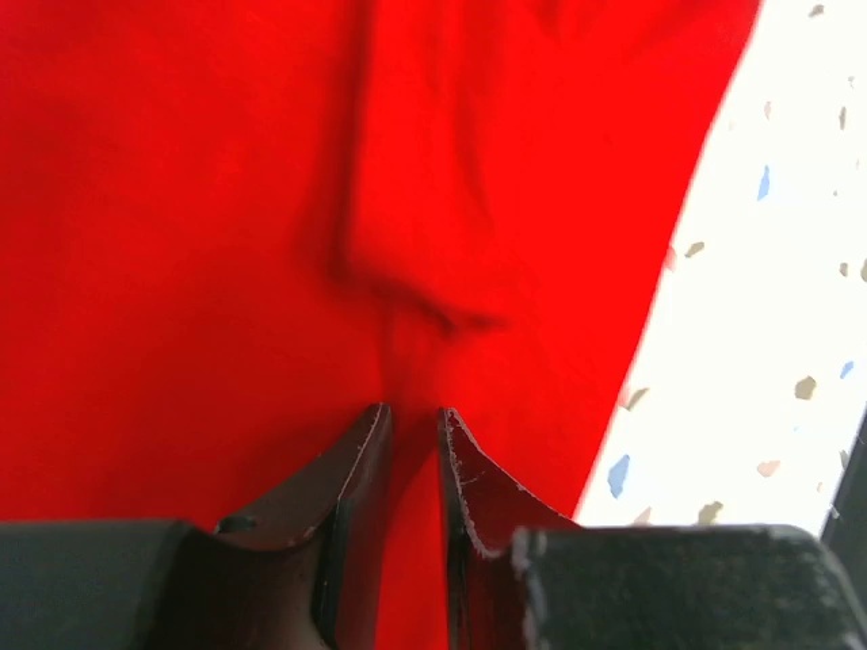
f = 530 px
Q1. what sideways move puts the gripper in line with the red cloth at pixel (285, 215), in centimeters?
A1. Left: 3.1 centimeters

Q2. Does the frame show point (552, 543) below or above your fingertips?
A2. Below

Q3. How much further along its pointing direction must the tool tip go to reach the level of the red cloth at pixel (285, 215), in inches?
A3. 1.1 inches

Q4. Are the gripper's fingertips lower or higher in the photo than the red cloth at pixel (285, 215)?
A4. Lower

